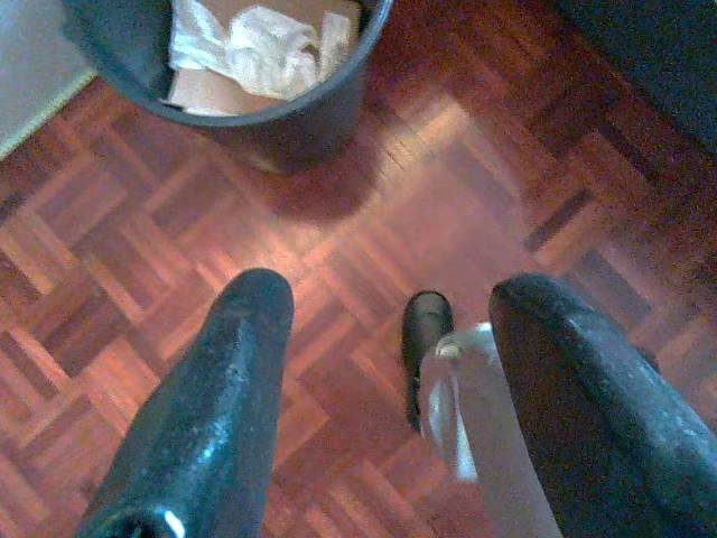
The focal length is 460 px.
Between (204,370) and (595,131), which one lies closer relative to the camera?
(204,370)

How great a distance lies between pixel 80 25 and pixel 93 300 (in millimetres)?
412

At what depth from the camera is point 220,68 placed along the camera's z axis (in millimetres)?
535

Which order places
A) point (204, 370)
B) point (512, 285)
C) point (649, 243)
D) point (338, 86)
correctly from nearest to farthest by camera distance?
point (204, 370), point (512, 285), point (338, 86), point (649, 243)

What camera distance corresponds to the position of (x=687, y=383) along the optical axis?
2.040ft

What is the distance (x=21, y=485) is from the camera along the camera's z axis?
665 millimetres

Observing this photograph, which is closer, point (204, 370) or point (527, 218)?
point (204, 370)

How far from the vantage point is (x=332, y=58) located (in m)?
0.515

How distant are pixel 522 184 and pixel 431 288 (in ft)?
0.655

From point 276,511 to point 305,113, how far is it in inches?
21.47

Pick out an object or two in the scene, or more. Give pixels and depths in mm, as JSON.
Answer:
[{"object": "black waste bin", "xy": [325, 101], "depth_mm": 415}, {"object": "parquet floor", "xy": [169, 259], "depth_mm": 674}]

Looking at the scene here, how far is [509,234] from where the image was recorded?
646 millimetres

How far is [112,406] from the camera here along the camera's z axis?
66.6 cm

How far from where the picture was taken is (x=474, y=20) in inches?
25.94

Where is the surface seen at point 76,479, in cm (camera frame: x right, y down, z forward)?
(-41.5, 31.0, 66.3)

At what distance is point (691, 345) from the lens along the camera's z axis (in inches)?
24.55

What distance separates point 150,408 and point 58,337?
750 mm

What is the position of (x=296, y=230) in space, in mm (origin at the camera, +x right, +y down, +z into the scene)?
(-91, -58, 664)
